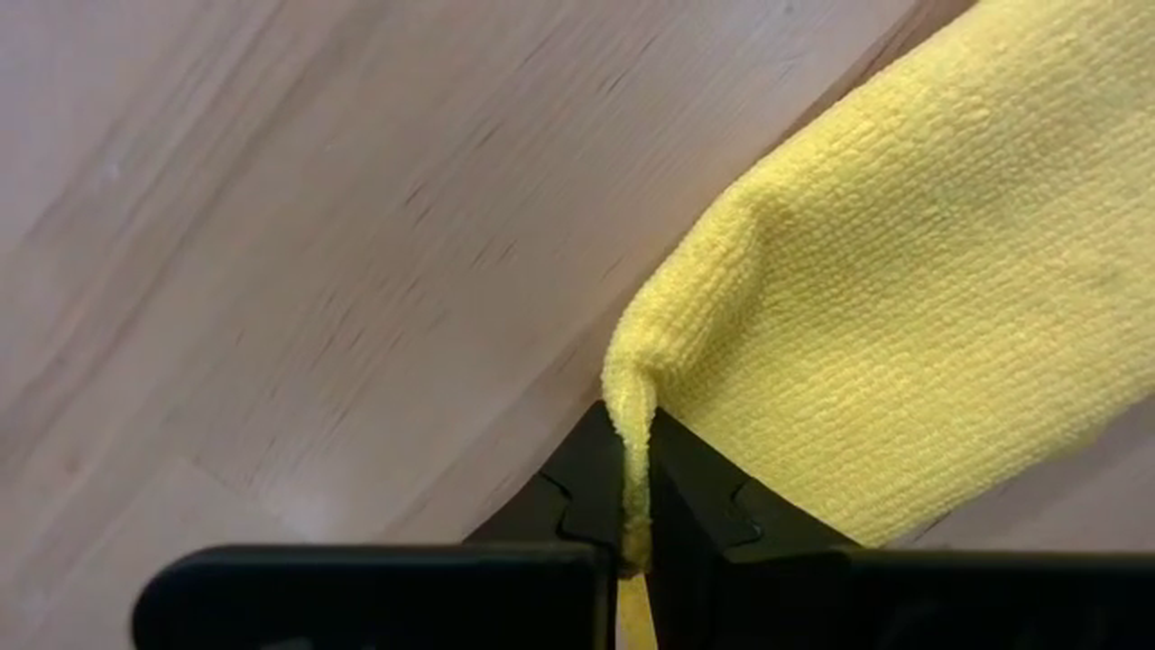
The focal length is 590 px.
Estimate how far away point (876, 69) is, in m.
0.11
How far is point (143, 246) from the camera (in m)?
0.12
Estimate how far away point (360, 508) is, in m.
0.14
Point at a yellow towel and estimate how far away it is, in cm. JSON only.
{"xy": [888, 325], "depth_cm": 10.5}
